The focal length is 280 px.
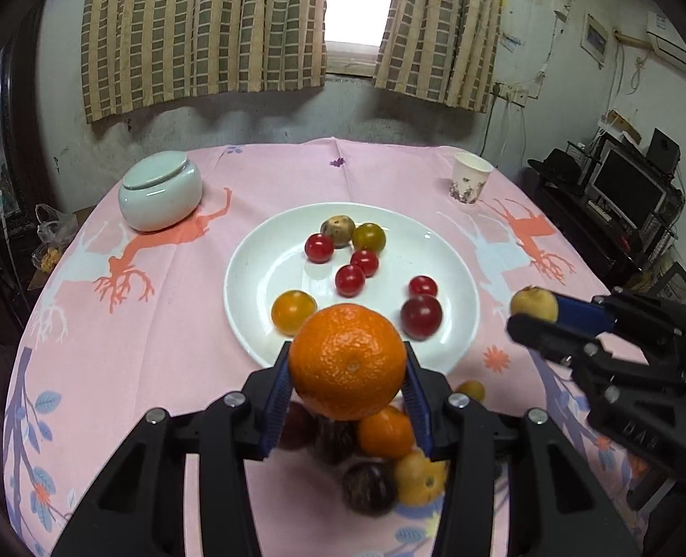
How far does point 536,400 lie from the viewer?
0.708ft

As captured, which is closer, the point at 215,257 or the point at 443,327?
the point at 443,327

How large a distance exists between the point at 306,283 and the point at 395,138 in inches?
37.54

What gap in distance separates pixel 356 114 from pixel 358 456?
1049 mm

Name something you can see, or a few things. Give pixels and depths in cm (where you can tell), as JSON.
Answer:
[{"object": "monitor", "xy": [629, 192]}, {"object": "paper cup", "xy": [470, 181], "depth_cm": 40.5}, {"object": "pale lidded jar", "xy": [160, 196], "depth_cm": 29.8}, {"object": "desk", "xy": [121, 351], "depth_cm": 20.1}, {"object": "orange", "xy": [348, 360], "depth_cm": 9.0}]

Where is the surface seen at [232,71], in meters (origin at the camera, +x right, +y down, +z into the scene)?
(-0.343, -0.638, 0.624)

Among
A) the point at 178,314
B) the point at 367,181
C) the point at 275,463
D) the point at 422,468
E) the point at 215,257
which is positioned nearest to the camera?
the point at 422,468

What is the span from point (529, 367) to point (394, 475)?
19.9 cm

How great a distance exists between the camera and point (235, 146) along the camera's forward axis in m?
0.52

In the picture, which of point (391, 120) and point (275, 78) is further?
point (391, 120)

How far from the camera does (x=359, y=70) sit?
30.55 inches

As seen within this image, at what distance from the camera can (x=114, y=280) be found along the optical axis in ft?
0.84

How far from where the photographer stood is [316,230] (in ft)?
1.11

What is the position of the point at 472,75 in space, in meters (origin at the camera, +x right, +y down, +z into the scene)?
(0.450, -0.711, 0.690)

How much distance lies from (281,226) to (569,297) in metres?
0.29

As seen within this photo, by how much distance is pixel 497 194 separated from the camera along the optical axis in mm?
499

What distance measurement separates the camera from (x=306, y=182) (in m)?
0.43

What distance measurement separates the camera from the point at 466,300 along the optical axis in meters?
0.27
